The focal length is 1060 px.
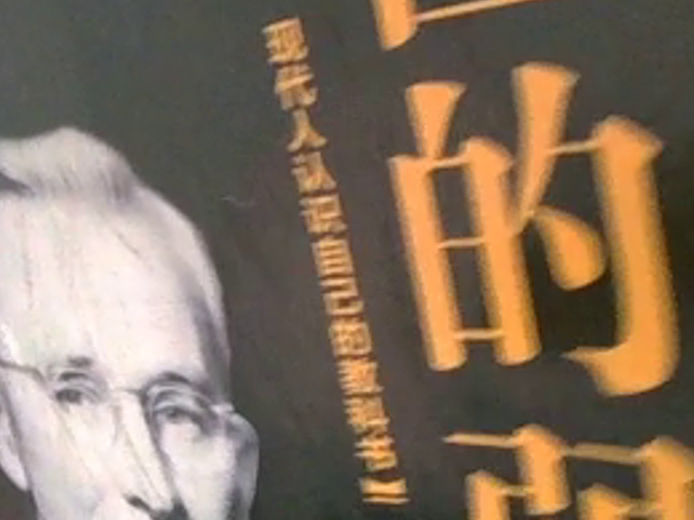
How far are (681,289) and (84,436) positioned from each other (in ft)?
0.307

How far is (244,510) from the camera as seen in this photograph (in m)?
0.138

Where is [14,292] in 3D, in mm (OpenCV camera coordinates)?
(-48, 5, 154)

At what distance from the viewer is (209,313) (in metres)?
0.131

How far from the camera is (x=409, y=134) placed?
0.106 meters

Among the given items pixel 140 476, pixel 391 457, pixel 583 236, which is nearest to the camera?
pixel 583 236

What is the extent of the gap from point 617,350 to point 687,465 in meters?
0.013

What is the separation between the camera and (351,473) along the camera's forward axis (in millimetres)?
124

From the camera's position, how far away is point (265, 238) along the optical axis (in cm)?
12.2

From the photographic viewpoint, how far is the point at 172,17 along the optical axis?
0.121 metres

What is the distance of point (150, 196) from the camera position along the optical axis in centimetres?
13.1

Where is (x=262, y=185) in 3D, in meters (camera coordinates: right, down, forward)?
(-0.009, -0.008, 0.120)

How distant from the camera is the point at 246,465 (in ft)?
0.445

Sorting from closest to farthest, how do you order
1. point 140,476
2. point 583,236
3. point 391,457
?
1. point 583,236
2. point 391,457
3. point 140,476

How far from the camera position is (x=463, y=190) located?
0.343 ft

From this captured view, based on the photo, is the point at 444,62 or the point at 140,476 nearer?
the point at 444,62

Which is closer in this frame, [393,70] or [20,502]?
[393,70]

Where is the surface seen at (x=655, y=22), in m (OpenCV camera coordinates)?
(0.027, -0.021, 0.090)

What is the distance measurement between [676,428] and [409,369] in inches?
1.16

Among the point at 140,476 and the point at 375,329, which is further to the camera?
the point at 140,476
